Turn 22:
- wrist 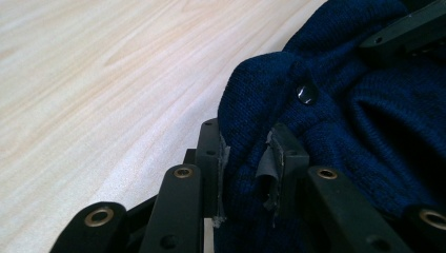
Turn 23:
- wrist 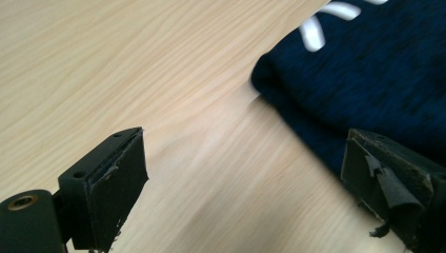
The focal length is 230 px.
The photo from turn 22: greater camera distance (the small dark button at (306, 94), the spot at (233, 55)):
The spot at (233, 55).
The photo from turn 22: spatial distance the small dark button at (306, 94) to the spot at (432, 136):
52mm.
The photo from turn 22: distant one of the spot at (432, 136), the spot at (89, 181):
The spot at (89, 181).
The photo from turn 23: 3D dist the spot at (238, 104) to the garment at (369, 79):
88mm.
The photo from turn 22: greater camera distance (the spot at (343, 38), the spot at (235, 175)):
The spot at (343, 38).
